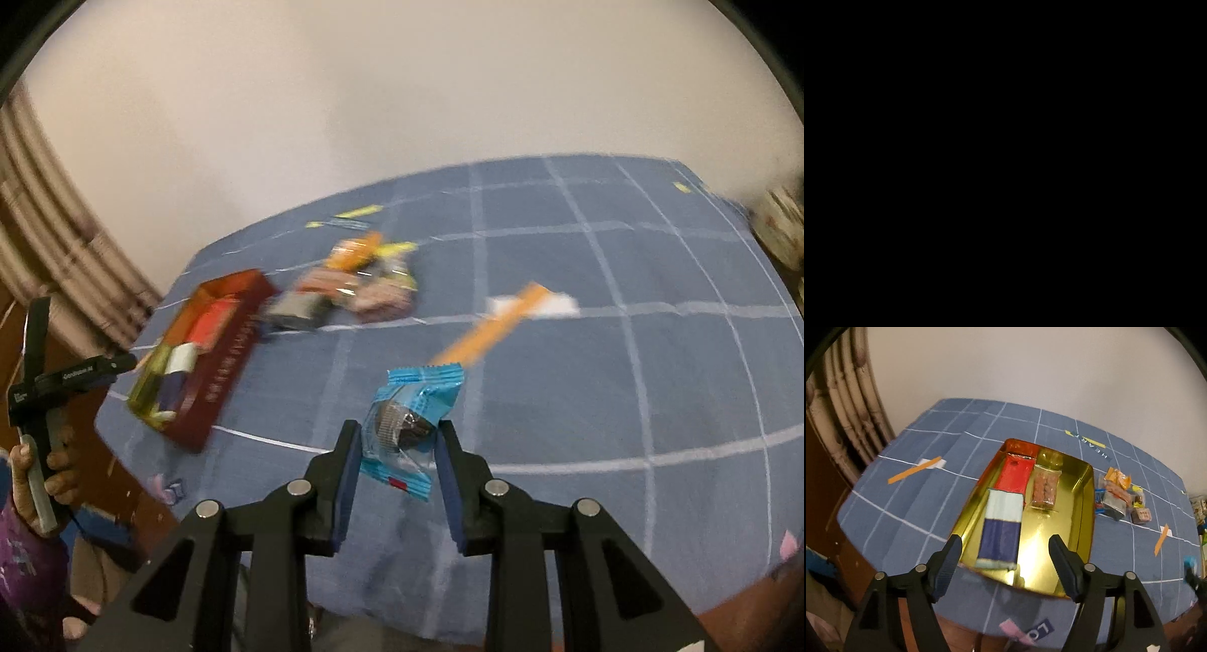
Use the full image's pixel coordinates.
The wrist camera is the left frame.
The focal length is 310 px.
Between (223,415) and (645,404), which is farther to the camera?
(223,415)

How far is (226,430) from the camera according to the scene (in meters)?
0.28

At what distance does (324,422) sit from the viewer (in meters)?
0.24

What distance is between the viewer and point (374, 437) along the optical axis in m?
0.11

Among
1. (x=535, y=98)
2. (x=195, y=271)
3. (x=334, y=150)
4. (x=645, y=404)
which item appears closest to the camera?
(x=645, y=404)

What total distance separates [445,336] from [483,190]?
0.27 meters

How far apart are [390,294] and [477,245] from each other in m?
0.12

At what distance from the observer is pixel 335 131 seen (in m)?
0.45

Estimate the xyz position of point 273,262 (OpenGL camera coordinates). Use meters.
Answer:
(-0.200, 0.139, -0.466)

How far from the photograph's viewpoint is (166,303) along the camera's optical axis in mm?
607

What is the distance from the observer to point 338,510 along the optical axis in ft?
0.24

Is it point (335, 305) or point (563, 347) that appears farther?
point (335, 305)

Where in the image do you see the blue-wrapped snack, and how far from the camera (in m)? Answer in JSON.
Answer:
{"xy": [409, 425], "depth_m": 0.110}

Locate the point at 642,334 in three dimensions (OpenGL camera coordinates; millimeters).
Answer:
(192, 10, -184)

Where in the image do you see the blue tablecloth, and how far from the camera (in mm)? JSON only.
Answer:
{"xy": [578, 400], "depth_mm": 180}

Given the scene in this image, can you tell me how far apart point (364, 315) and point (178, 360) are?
28.5 cm

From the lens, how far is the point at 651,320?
0.19 m

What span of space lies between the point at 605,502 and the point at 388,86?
585 millimetres

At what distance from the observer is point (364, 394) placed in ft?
0.80
